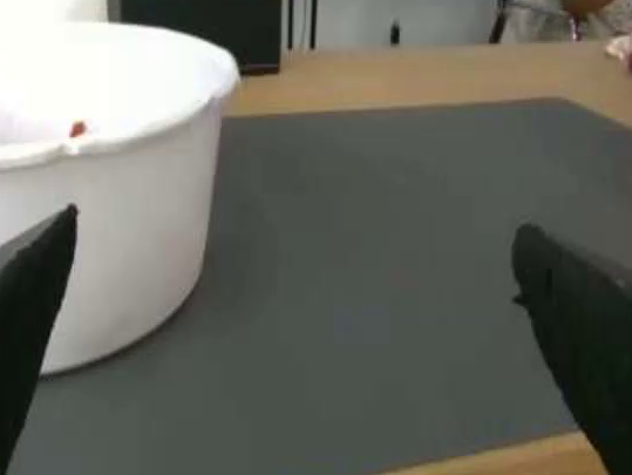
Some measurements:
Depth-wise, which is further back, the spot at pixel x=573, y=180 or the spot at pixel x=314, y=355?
That's the spot at pixel x=573, y=180.

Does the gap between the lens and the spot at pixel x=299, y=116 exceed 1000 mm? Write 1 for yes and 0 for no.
0

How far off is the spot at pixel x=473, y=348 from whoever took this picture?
It's roughly 312 mm from the lens.

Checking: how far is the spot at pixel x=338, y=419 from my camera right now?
Roughly 265 mm from the viewpoint.

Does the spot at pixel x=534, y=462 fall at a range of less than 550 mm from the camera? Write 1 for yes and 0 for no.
1

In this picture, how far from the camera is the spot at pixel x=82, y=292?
260 mm.

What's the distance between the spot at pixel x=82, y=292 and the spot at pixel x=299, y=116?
Just about 377 mm.

